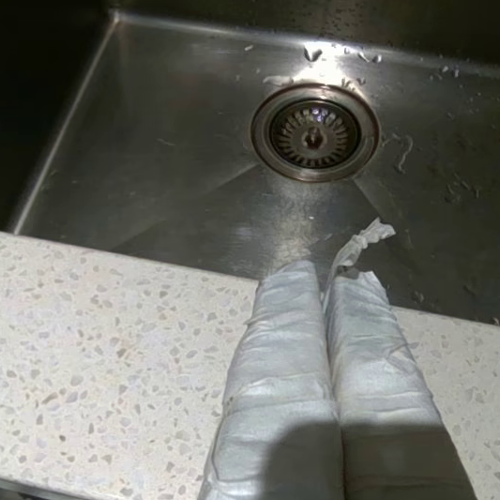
Exceeds 7 in in width: the drain strainer at (314, 131)?
No
For this image, determine the depth of the drain strainer at (314, 131).
Roughly 21.9 in from the viewpoint.
